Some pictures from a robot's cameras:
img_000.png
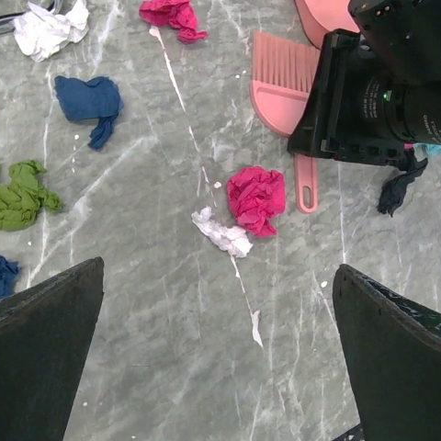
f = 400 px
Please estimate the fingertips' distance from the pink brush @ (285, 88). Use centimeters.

31.5 centimetres

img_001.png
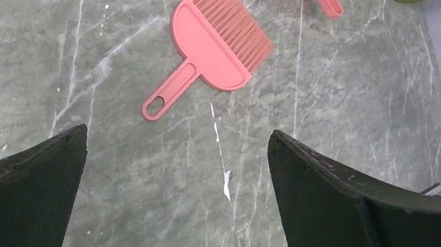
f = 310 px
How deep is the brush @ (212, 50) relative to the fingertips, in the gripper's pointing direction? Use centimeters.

18.4 centimetres

